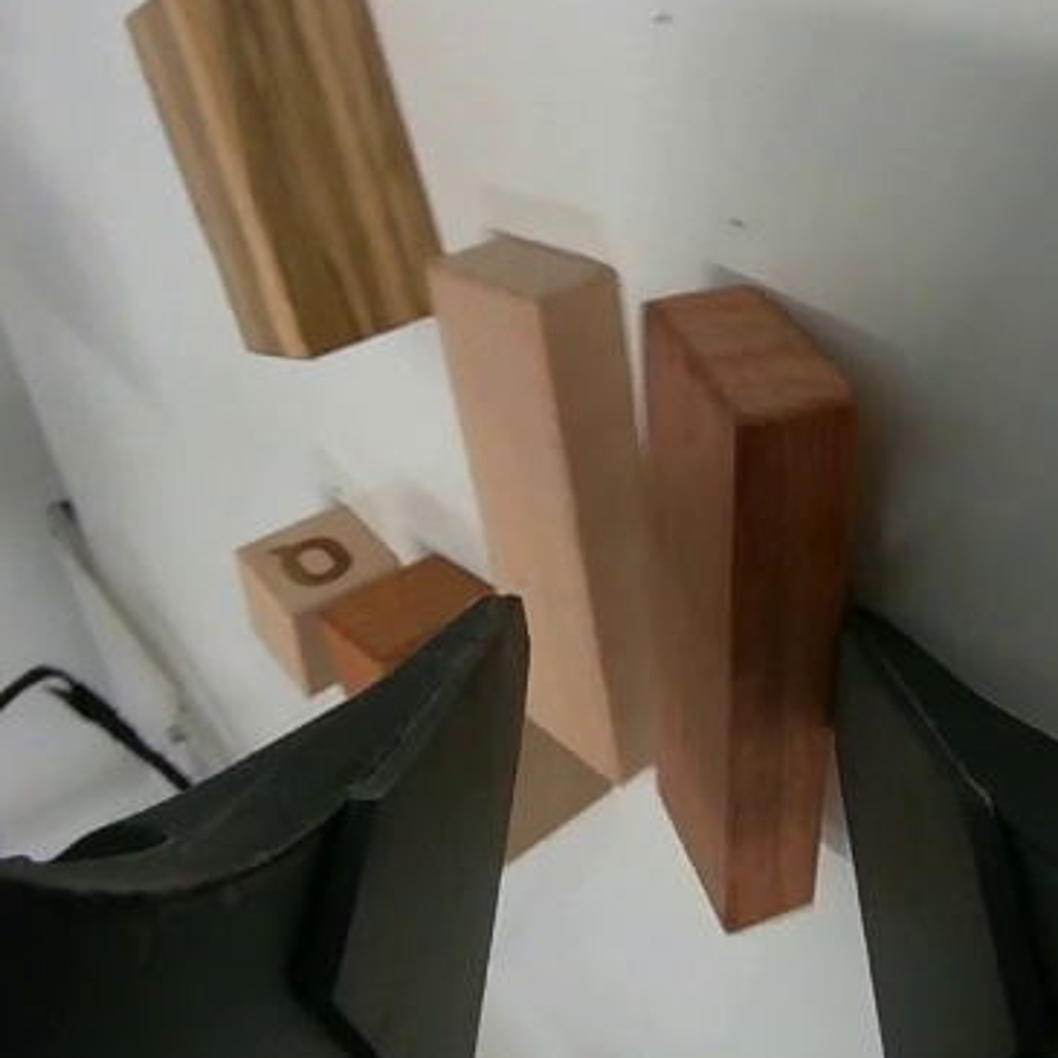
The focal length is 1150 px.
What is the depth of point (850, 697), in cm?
13.1
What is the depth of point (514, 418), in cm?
17.0
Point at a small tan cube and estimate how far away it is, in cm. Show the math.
Location: (302, 566)
Endpoints: (262, 637), (378, 540)
Apparent size = sqrt((378 - 262)**2 + (637 - 540)**2) = 151 px
Actual size ~ 3.7 cm
Depth = focal length * actual size / apparent size = 1150 * 3.7 / 151 = 28.2 cm
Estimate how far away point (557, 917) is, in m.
0.29
